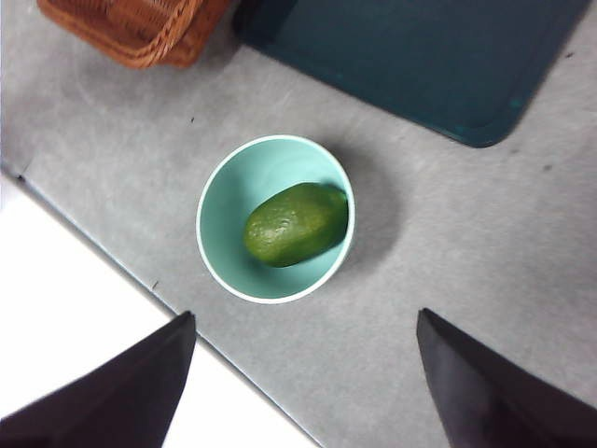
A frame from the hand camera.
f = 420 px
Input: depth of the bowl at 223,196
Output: ~32.6 cm.
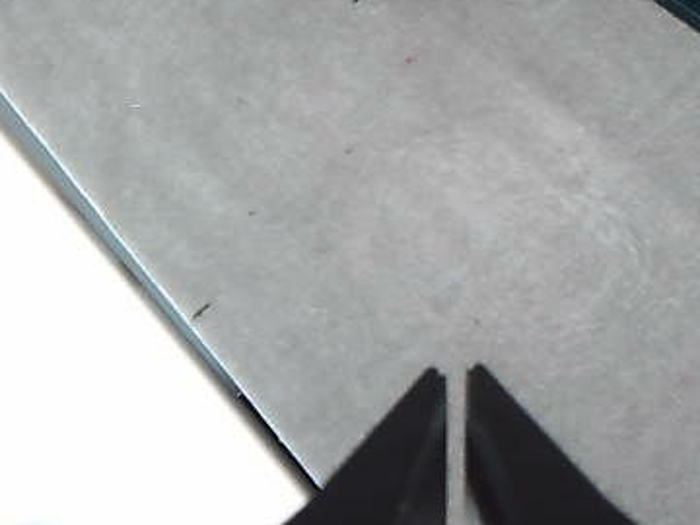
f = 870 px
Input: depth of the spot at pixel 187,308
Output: ~38.3 cm.
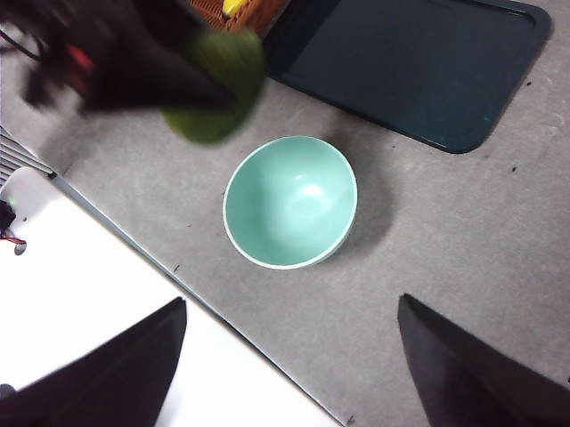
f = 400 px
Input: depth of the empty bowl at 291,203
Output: ~39.6 cm.
